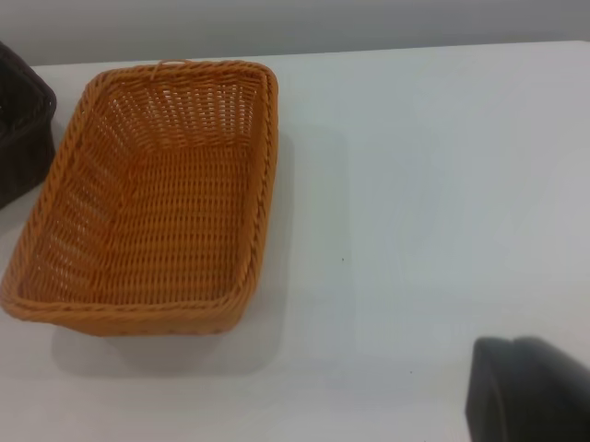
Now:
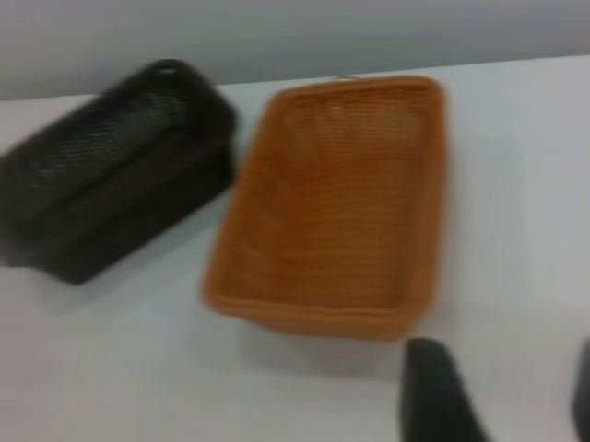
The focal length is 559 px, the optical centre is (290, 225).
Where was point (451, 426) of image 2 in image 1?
on the gripper
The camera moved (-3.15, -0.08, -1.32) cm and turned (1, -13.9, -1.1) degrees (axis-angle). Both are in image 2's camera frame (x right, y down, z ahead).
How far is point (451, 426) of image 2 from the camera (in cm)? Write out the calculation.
In image 1: it moves with the camera, so can't triangulate
Estimated depth ≈ 8.2 cm
